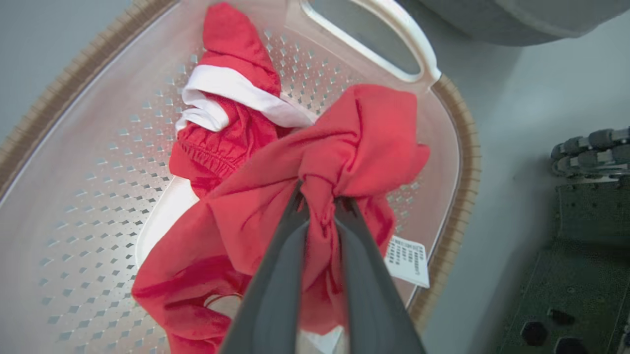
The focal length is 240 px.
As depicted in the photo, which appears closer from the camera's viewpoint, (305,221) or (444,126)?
(305,221)

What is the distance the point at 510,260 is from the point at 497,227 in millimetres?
50

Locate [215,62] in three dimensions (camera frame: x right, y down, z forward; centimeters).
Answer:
(-7.2, -7.7, 17.2)

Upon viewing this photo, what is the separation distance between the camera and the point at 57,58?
0.900ft

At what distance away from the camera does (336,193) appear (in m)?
0.084

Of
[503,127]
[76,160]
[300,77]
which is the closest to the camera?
[76,160]

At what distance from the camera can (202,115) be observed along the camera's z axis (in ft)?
0.582

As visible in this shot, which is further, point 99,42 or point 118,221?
point 118,221

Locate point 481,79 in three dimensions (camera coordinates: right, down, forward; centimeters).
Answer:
(25.1, -13.6, 36.0)

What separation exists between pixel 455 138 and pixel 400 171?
11.7cm

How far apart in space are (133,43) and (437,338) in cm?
43.4

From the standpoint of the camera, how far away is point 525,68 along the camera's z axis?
1.228ft

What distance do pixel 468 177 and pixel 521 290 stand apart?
0.266 m

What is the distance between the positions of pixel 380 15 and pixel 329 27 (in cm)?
4.2

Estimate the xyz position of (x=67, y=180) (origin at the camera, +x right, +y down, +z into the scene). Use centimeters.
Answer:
(-14.9, 0.7, 13.7)

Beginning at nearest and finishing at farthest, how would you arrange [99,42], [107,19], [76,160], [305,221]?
[305,221] < [99,42] < [76,160] < [107,19]

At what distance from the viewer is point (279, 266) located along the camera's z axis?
0.064m

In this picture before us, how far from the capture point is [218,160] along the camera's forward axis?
188 millimetres

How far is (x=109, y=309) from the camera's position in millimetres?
171

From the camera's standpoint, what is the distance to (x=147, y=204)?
0.690 feet

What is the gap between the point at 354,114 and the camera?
9.6cm

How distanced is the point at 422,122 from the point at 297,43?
123 mm

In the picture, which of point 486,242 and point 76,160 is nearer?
point 76,160
